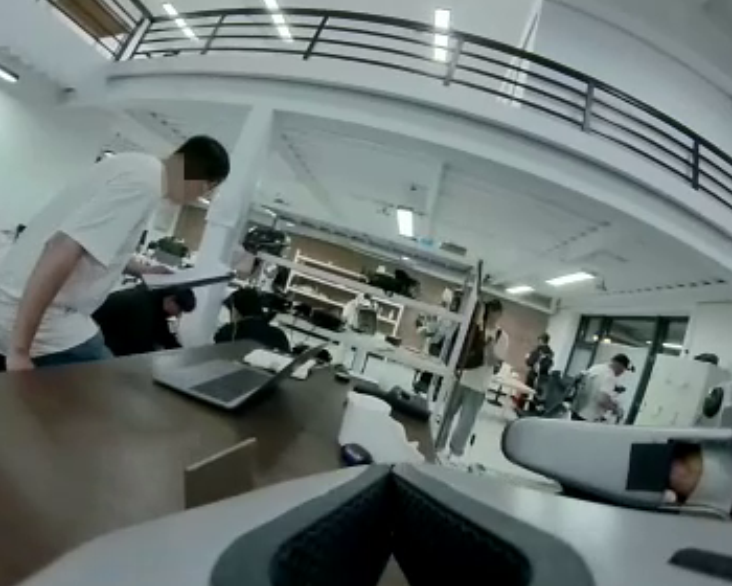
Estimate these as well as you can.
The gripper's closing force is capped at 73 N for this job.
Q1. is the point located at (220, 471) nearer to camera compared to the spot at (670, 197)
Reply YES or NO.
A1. YES.

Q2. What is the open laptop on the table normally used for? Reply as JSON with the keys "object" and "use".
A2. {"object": "laptop", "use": "computing tasks such as typing, browsing and running programs"}

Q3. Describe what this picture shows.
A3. A tilted wide-angle view shows a busy indoor workspace with several people, a dark table in front, shelves behind and a railed balcony above.

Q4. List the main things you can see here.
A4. I can see people, a dark table, a laptop, shelves, ceiling lights, a white pillar and a balcony with a black railing.

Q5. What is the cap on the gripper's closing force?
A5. The closing force is capped at 73 N.

